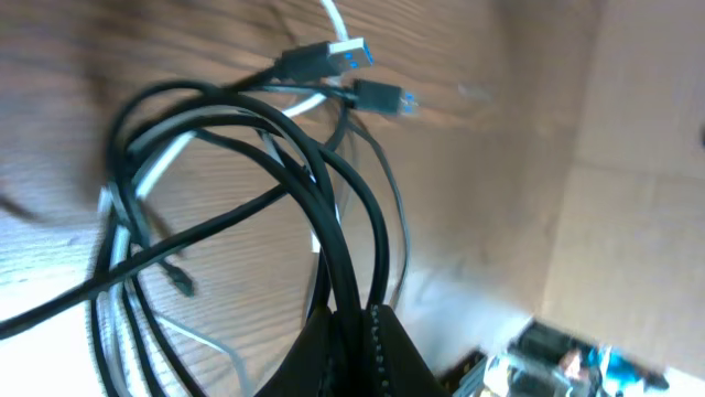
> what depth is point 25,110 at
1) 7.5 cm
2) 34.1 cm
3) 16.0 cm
3) 16.0 cm
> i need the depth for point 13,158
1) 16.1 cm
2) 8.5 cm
1) 16.1 cm
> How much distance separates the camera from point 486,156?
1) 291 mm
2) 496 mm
2) 496 mm
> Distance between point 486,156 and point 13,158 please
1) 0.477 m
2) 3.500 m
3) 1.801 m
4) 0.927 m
1) 0.477 m
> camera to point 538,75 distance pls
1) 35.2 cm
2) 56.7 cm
2) 56.7 cm
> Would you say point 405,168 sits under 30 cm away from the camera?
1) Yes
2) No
2) No
